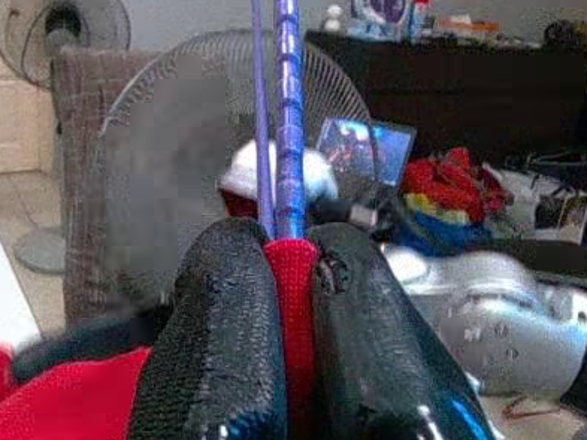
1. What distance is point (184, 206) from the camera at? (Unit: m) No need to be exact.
0.82 meters
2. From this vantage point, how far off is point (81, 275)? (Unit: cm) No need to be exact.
96 centimeters
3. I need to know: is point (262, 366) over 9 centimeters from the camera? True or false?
False
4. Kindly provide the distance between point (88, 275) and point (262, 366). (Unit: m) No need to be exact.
0.96 meters
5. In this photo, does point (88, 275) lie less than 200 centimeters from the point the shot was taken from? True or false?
True
